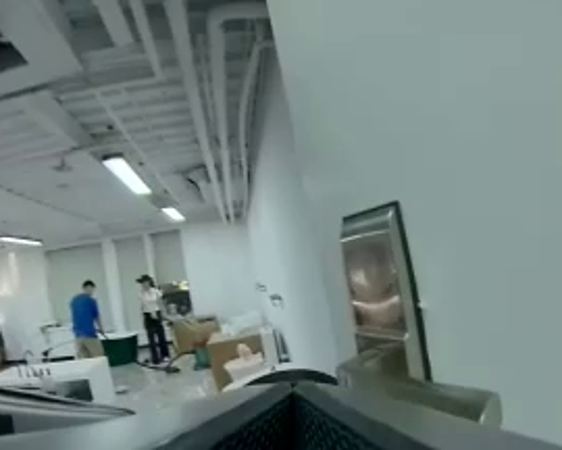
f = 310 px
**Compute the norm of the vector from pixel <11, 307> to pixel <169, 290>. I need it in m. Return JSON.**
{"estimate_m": 2.162}

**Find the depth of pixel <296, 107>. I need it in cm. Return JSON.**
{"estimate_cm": 34.5}

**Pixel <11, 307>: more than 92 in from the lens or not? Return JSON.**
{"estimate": true}

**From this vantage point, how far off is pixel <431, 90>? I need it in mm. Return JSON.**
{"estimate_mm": 190}

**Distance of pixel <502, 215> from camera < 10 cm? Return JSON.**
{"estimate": false}

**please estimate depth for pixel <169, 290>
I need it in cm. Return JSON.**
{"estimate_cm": 416.7}

